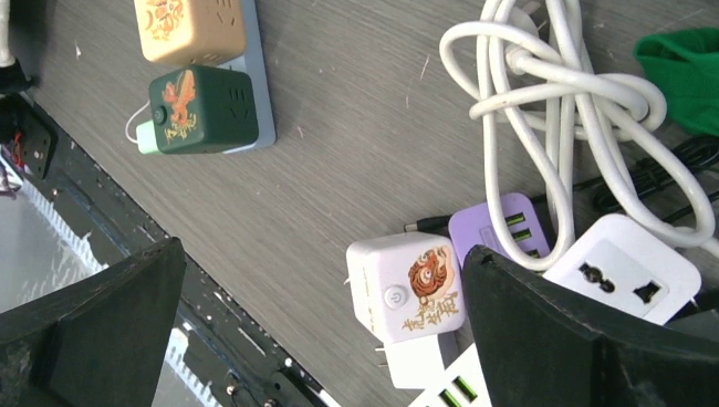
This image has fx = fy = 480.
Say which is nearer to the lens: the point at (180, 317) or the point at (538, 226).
point at (538, 226)
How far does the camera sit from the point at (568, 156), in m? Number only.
0.269
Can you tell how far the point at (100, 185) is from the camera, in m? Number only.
0.539
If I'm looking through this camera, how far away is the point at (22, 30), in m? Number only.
0.587
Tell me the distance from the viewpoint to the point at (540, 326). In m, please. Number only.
0.094
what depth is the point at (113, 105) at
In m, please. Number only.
0.508
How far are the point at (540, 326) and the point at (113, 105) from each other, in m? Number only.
0.531
